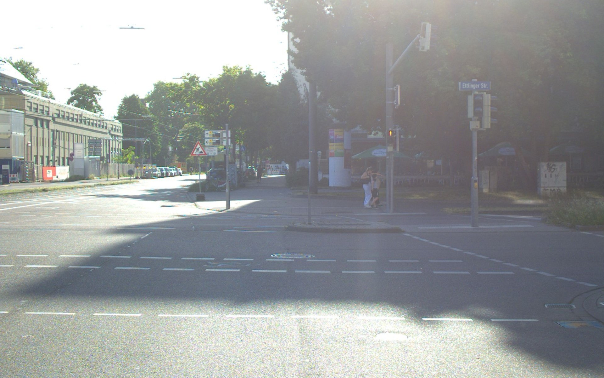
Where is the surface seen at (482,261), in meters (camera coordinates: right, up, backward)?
(3.09, -1.29, -18.25)

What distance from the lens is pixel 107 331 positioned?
34.2 ft

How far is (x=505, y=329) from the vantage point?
10.8 meters

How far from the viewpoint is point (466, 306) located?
41.6ft

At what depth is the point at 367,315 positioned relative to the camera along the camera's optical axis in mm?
11752

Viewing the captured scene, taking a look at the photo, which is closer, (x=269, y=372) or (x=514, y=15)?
(x=269, y=372)

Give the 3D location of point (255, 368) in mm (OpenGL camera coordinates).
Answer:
(-355, -1451, -8617)

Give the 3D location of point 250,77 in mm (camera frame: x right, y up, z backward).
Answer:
(-3530, 7572, -76277)

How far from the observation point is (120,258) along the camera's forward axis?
17966mm

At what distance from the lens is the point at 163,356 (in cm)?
906

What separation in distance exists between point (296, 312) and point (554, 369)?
3.74 m

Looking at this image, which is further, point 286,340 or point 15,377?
point 286,340

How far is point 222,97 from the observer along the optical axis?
3013 inches

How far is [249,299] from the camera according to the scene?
510 inches

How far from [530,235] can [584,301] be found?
402 inches

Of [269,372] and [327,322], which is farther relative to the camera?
[327,322]

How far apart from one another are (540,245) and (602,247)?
3.87ft

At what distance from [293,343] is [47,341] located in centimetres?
220

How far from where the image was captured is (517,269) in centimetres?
1717

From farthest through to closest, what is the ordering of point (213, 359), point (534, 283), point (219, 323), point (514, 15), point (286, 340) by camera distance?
point (514, 15) > point (534, 283) > point (219, 323) > point (286, 340) > point (213, 359)

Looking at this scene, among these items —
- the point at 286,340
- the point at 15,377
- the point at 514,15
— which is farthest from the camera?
the point at 514,15

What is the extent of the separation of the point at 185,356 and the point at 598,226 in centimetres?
1707

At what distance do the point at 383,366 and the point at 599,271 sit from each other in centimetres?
882
